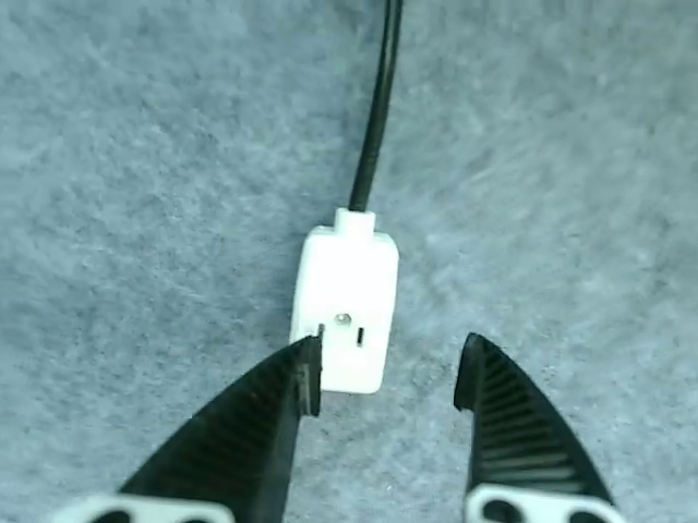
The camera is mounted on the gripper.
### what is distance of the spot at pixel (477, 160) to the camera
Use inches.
Maybe 5.9 inches.

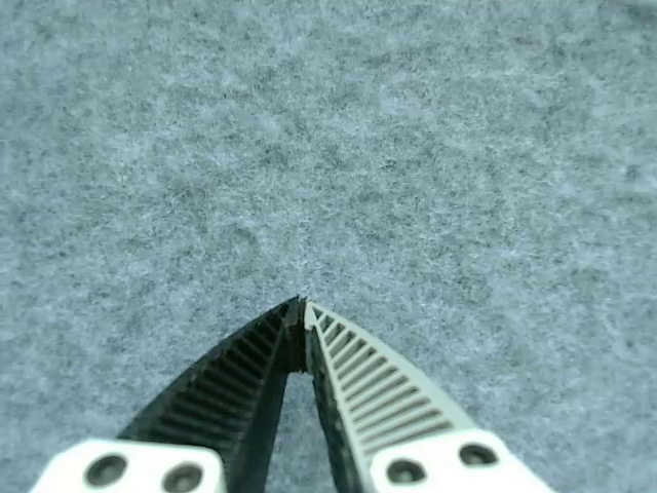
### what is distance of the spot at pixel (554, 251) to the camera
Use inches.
Maybe 5.4 inches.

